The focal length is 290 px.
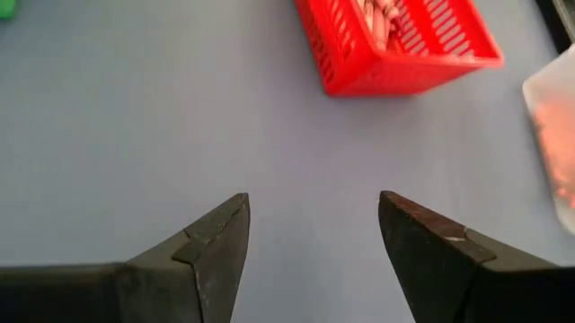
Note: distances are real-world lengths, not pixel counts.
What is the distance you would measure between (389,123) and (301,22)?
3.75 inches

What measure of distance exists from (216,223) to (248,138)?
0.08 metres

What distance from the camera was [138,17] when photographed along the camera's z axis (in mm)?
158

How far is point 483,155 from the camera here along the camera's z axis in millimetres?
240

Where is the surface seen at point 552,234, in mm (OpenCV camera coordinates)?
(219, 60, 239)

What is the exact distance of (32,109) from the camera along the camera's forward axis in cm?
12.2

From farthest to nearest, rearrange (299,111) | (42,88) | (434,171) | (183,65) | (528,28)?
(528,28), (434,171), (299,111), (183,65), (42,88)

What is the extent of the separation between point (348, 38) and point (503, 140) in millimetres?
197

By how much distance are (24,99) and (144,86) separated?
47 mm

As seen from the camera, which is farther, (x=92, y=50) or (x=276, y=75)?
(x=276, y=75)

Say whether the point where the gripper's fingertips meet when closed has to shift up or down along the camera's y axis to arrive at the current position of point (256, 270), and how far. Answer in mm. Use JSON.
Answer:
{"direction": "down", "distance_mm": 32}

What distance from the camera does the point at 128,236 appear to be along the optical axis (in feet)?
0.39

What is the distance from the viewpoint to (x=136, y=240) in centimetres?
11.9

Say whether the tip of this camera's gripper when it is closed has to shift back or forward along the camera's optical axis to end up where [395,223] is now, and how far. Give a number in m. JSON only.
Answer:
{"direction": "back", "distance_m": 0.018}

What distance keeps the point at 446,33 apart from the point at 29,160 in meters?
0.25

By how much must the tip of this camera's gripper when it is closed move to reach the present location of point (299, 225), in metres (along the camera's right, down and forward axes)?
(-0.005, 0.014, 0.042)

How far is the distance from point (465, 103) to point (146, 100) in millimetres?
254

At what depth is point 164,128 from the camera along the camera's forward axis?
14.1 cm

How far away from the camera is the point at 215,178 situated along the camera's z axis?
0.14m

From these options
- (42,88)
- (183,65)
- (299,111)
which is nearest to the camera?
(42,88)

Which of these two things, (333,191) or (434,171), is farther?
(434,171)

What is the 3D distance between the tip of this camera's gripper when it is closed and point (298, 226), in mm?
45

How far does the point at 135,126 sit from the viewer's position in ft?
0.45

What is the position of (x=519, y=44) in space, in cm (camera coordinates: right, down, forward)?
(28.3, -14.4, 35.4)

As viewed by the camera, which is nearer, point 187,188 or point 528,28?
point 187,188

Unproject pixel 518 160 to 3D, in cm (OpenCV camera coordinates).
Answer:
(20.6, -0.2, 25.9)

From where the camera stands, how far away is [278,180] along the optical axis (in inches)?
6.15
